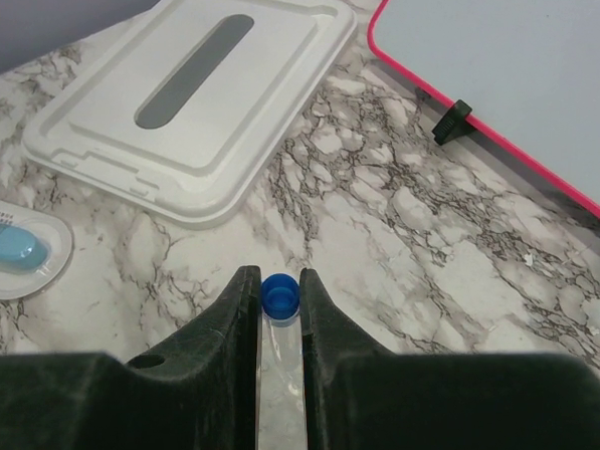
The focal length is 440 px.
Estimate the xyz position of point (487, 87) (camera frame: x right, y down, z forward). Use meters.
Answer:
(0.138, -0.101, 0.319)

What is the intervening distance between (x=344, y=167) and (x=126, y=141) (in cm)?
17.9

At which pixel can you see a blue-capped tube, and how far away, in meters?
(278,361), 0.265 meters

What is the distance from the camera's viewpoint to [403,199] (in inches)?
12.70

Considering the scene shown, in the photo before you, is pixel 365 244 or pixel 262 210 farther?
pixel 262 210

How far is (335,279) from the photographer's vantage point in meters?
0.292

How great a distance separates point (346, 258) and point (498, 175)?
13.6cm

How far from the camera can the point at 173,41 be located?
425 millimetres

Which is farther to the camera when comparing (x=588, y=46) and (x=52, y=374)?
(x=588, y=46)

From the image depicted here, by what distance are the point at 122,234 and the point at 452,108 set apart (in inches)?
10.35

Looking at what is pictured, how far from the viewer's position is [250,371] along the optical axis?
0.335 ft

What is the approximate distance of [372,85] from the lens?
15.44 inches

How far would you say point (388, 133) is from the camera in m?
0.359

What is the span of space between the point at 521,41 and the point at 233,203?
0.234 meters

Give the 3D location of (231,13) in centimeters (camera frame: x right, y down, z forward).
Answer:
(-7.0, -21.8, 44.6)

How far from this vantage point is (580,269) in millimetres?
283

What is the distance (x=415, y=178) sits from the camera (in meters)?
0.332

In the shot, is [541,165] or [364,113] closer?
[541,165]
